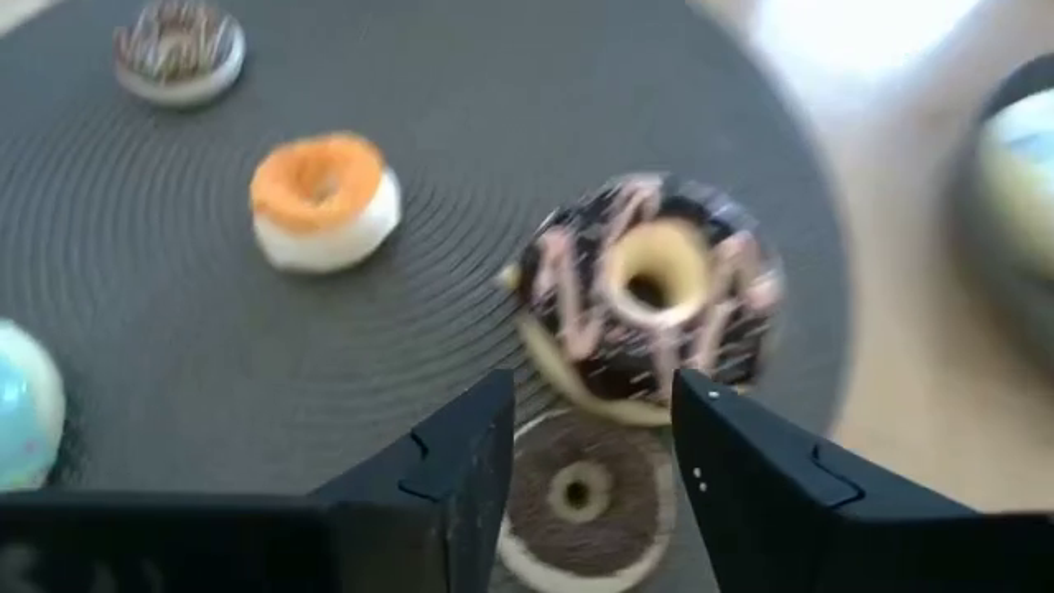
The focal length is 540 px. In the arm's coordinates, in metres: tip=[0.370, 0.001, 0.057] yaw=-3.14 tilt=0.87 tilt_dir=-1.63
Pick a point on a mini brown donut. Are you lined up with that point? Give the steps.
Mini brown donut: at (580, 493)
Spot straight below the gripper: (551, 461)
Gap right in the image: about 0.009 m
Gap up in the image: about -0.009 m
Image right, in the arm's axes = (cos(yaw), sin(yaw)) = (cos(-3.14), sin(-3.14)) = (-1.000, -0.002)
Image up, in the arm's axes = (-sin(yaw), cos(yaw)) = (0.002, -1.000)
Move = gap right * image right + gap up * image up = 0.009 * (-1.000, -0.002) + (-0.009) * (0.002, -1.000) = (-0.009, 0.009) m
Target = tip + move = (0.370, 0.001) + (-0.009, 0.009) = (0.361, 0.010) m
Distance to move = sqrt((-0.009)^2 + 0.009^2) = 0.013 m
Lined up (within 0.02 m)? 0.013 < 0.02, so yes
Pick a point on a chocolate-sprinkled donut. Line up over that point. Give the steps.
Chocolate-sprinkled donut: at (648, 308)
Spot straight below the gripper: (551, 461)
Gap right in the image: about 0.027 m
Gap up in the image: about 0.039 m
Image right, in the arm's axes = (cos(yaw), sin(yaw)) = (cos(-3.14), sin(-3.14)) = (-1.000, -0.002)
Image up, in the arm's axes = (-sin(yaw), cos(yaw)) = (0.002, -1.000)
Move = gap right * image right + gap up * image up = 0.027 * (-1.000, -0.002) + 0.039 * (0.002, -1.000) = (-0.027, -0.039) m
Target = tip + move = (0.370, 0.001) + (-0.027, -0.039) = (0.343, -0.038) m
Distance to move = sqrt((-0.027)^2 + (-0.039)^2) = 0.047 m
Lined up to begin with (within 0.02 m)? 0.047 >= 0.02, so no
